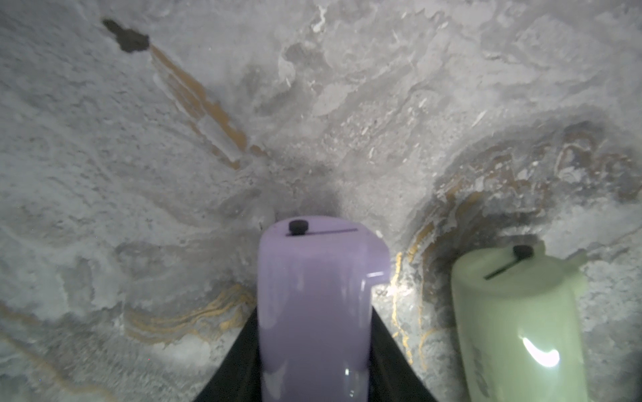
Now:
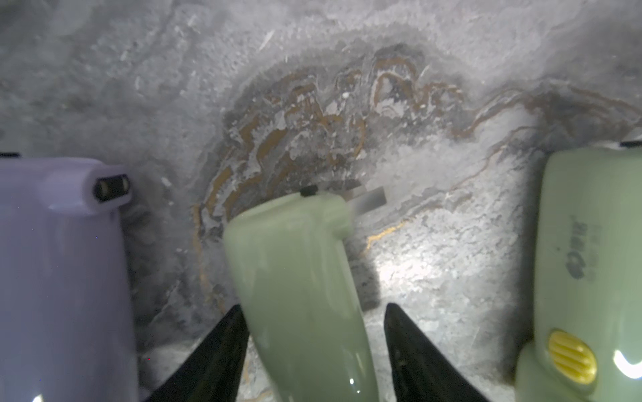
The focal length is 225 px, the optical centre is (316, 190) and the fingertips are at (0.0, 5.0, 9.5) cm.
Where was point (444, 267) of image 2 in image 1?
[597, 312]
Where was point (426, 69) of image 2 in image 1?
[604, 142]
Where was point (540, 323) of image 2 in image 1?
out of view
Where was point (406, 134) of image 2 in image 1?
[580, 196]
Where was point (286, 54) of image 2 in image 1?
[492, 130]
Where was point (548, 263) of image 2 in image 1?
out of view
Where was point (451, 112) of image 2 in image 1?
[620, 178]
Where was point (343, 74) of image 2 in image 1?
[536, 146]
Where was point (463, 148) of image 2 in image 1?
[627, 208]
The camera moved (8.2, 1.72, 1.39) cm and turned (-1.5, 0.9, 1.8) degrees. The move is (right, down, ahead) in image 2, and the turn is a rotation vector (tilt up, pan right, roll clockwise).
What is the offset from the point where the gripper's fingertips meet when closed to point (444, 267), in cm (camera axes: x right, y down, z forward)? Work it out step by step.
Same point in image 1: (597, 312)
Lens distortion: small
With the camera's turn undone = (597, 312) rotated by (1.5, -0.9, -1.8) degrees = (588, 294)
Shift in x = 588 − 444 = 144 px
Pixels from centre = 588 − 316 = 272 px
Depth = (focal length × move right − pixels from centre × move ahead) / shift = (225 × 8.2 − 272 × 1.39) / 144 = (1845 − 378.08) / 144 = 1466.92 / 144 = 10.2 cm
Right of the camera ≈ 5.9 cm
Down from the camera ≈ 3.3 cm
From the fingertips = (right, down, depth) − fingertips = (5.9, 3.3, 10.2) − (0.0, 5.0, 9.5) = (5.9, -1.7, 0.7) cm
Between the fingers? no
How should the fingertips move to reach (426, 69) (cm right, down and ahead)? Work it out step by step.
Same point in image 1: (604, 142)
Lens distortion: small
With the camera's turn undone = (604, 142) rotated by (1.5, -0.9, -1.8) degrees = (595, 128)
Shift in x = 595 − 426 = 169 px
Pixels from centre = 595 − 316 = 279 px
Depth = (focal length × move right − pixels from centre × move ahead) / shift = (225 × 8.2 − 279 × 1.39) / 169 = (1845 − 387.81) / 169 = 1457.19 / 169 = 8.6 cm
Right of the camera ≈ 4.2 cm
Down from the camera ≈ -4.3 cm
From the fingertips = (right, down, depth) − fingertips = (4.2, -4.3, 8.6) − (0.0, 5.0, 9.5) = (4.2, -9.3, -0.9) cm
Between the fingers? no
